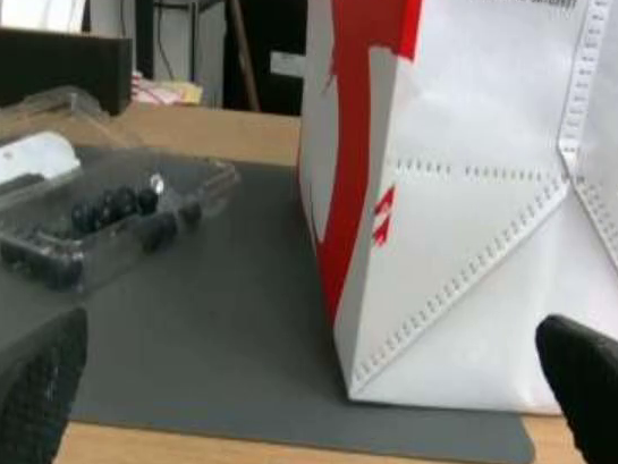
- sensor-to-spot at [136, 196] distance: 47.1 cm
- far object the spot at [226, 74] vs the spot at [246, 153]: The spot at [226, 74]
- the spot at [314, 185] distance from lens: 37.2 cm
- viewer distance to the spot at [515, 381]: 29.9 cm
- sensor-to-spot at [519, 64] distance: 25.9 cm
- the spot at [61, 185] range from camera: 47.7 cm
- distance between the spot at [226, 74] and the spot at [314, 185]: 254.6 cm
